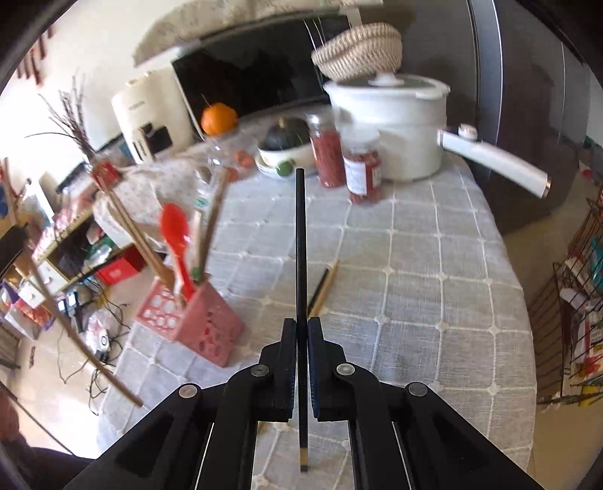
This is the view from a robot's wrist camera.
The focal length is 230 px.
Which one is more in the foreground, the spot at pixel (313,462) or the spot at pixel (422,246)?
spot at pixel (313,462)

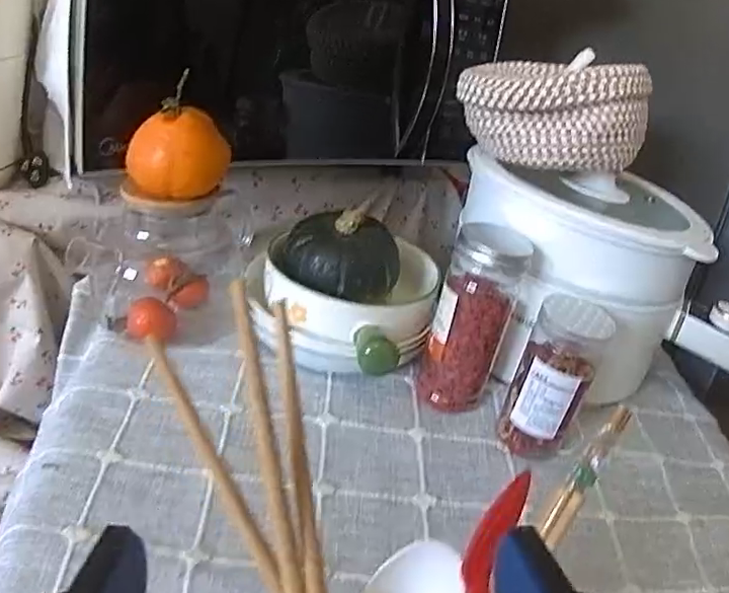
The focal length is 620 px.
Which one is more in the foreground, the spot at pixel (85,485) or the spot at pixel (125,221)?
spot at pixel (85,485)

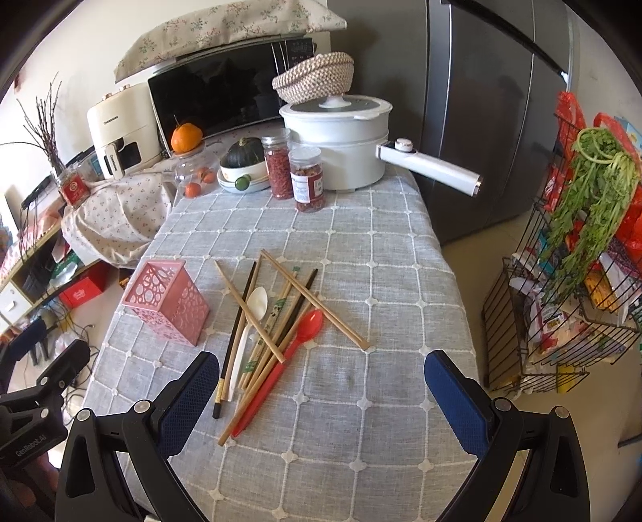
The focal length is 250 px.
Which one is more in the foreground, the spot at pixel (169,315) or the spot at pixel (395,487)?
spot at pixel (395,487)

